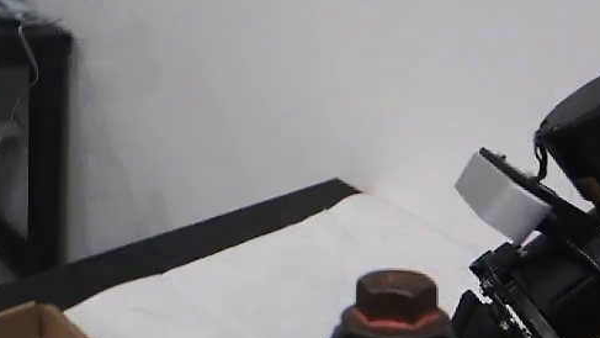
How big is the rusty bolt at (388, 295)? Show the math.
Real size ≈ 1.5 cm
Edges: (356, 293), (437, 299)
Apparent size = sqrt((437 - 356)^2 + (299 - 293)^2) = 81 px
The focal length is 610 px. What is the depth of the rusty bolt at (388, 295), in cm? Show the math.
Distance = focal length * real size / apparent size = 610 * 1.5 / 81 = 11.3 cm
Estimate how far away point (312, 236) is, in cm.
80.8
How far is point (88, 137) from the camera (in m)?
1.349
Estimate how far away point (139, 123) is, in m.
1.219
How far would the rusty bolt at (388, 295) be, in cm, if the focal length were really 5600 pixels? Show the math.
Distance = focal length * real size / apparent size = 5600 * 1.5 / 81 = 103.7 cm
